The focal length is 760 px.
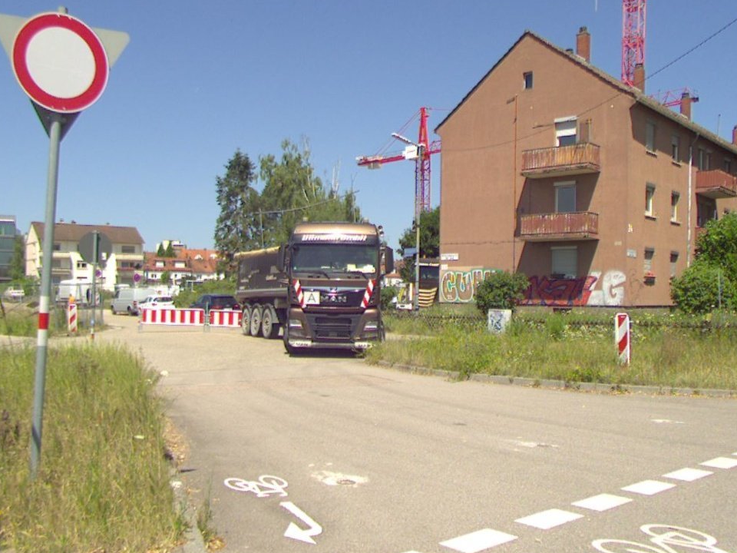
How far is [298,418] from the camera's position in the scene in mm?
9631

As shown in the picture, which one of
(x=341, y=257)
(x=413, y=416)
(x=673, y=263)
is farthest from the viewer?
(x=673, y=263)

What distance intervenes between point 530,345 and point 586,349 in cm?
107

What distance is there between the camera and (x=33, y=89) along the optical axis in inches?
177

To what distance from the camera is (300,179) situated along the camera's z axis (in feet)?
197

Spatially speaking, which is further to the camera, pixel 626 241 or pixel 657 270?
pixel 657 270

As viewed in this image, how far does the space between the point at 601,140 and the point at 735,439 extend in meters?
26.5

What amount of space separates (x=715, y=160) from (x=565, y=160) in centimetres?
1352

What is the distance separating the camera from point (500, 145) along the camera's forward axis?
3622 cm

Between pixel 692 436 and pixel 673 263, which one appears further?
pixel 673 263

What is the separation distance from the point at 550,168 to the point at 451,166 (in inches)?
226

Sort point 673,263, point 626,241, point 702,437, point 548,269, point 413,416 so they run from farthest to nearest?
point 673,263, point 548,269, point 626,241, point 413,416, point 702,437

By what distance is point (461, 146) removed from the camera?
123 ft

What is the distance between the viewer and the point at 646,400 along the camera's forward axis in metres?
11.7

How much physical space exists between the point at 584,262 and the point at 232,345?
17.4 metres

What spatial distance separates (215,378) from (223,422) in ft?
18.0

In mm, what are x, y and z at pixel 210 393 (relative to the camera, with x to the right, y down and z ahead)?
(-2577, 1834, 12208)

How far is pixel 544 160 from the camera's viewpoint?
33.6m

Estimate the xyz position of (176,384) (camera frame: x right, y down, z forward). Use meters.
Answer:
(-3.48, 1.87, 13.52)

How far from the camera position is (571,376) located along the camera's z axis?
13204mm

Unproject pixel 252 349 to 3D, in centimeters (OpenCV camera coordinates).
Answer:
(-329, 198, 2137)

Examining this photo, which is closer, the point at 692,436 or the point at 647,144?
the point at 692,436

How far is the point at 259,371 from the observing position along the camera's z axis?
15.8 metres
